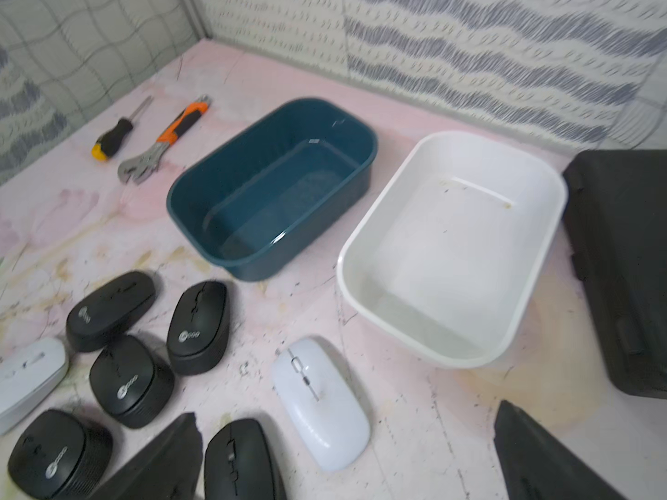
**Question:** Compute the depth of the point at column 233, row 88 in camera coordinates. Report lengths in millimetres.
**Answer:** 579mm.

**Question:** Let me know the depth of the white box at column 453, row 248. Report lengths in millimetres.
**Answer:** 353mm.

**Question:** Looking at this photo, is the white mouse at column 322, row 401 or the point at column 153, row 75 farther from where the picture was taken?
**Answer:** The point at column 153, row 75.

